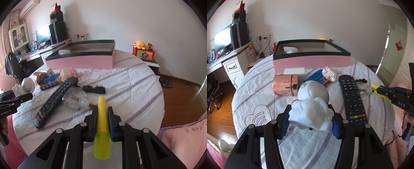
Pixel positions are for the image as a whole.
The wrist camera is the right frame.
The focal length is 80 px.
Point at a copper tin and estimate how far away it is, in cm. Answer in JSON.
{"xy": [286, 85], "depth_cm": 14.8}
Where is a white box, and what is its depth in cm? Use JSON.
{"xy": [294, 71], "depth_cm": 18.0}
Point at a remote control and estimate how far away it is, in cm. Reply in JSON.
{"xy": [353, 99], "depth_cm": 15.0}
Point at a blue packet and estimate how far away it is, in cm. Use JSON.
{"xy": [317, 76], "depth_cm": 20.7}
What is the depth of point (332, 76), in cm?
19.8
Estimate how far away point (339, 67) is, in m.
0.281
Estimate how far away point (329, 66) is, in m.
0.269
